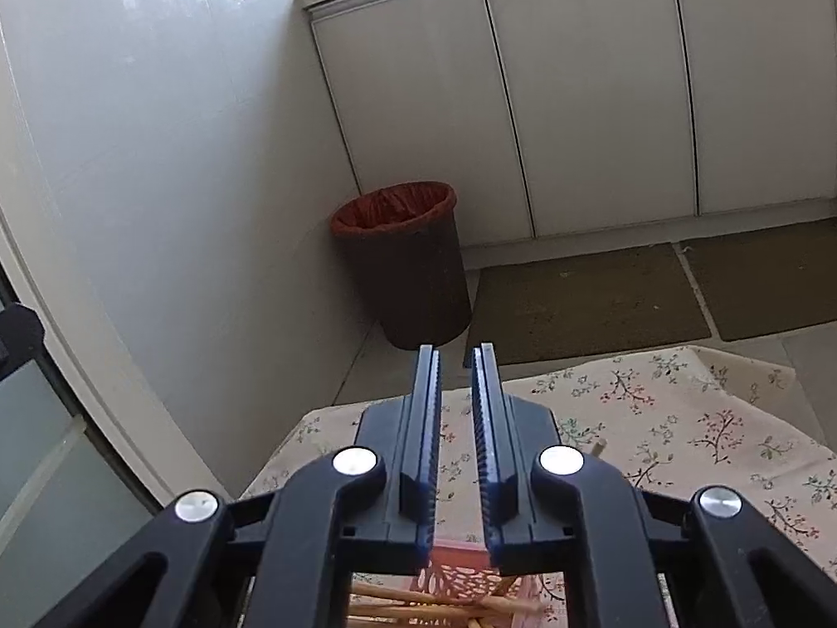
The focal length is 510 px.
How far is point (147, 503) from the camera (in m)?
0.377
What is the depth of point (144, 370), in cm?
53.6
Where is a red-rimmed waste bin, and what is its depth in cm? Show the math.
Location: (396, 237)
Opposite edges: (352, 276), (460, 257)
Size in pixels = sqrt((460 - 352)**2 + (276 - 257)**2) = 110 px
True size ~ 22.4 cm
Distance = focal length * true size / size in pixels = 510 * 22.4 / 110 = 103.9 cm
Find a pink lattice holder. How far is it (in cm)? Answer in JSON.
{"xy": [460, 574], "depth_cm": 28.6}
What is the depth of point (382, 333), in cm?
117.0
